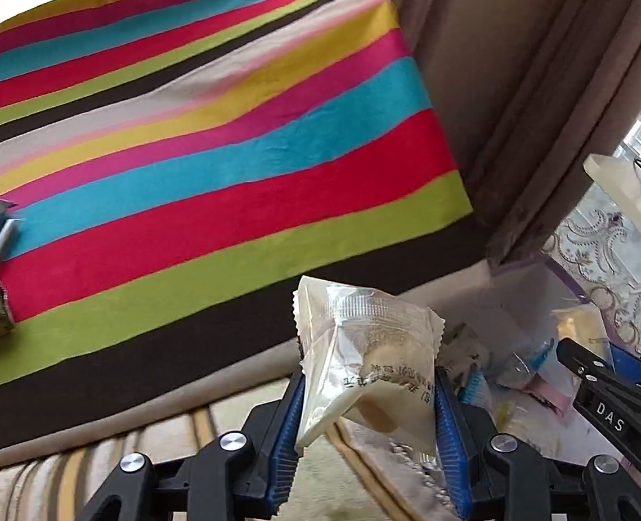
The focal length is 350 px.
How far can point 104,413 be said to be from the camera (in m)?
0.160

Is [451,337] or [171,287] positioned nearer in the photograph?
[171,287]

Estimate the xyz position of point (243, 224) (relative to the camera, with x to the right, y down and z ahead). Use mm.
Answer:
(-61, -29, 270)

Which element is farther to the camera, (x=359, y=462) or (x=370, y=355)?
(x=359, y=462)

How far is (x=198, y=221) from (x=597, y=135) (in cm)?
75.1

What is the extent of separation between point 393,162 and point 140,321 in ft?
0.845

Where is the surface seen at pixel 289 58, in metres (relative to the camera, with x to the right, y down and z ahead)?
(-0.043, -0.233, 0.350)

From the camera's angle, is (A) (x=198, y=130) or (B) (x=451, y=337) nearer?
(A) (x=198, y=130)

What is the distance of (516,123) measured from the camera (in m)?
0.727

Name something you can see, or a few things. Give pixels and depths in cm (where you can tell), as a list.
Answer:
- striped cloth [192, 142]: 33.1 cm
- crinkled clear pastry pack [366, 362]

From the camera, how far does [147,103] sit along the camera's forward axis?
0.373 meters

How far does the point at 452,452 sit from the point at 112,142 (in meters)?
0.404

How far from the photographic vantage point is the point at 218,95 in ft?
1.208

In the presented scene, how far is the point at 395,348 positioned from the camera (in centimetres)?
9.8

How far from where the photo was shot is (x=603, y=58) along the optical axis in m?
0.416

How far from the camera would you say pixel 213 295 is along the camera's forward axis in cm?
22.5

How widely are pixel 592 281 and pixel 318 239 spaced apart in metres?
1.088

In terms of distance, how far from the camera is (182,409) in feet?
0.577
